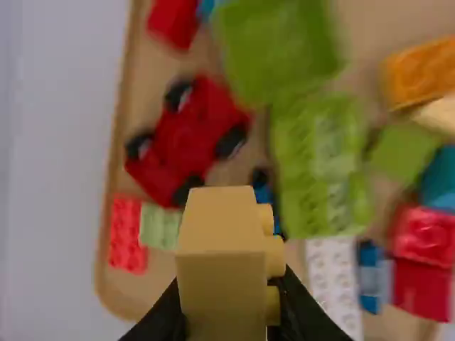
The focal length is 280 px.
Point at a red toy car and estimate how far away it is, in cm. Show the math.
Pixel: (182, 138)
Endpoints: (139, 184), (228, 94)
Span in the image = sqrt((228 - 139)^2 + (184 - 94)^2) = 127 px
Actual span ≈ 9.4 cm
Distance = focal length * actual span / span in the image = 280 * 9.4 / 127 = 20.7 cm
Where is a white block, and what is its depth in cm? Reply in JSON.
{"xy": [335, 284], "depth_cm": 19.4}
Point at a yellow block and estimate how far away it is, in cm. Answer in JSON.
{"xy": [221, 241], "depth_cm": 5.8}
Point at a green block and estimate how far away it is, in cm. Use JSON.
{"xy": [320, 164], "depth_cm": 17.5}
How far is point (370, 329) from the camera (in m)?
0.203
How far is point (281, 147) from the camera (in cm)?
17.6
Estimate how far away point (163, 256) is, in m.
0.235
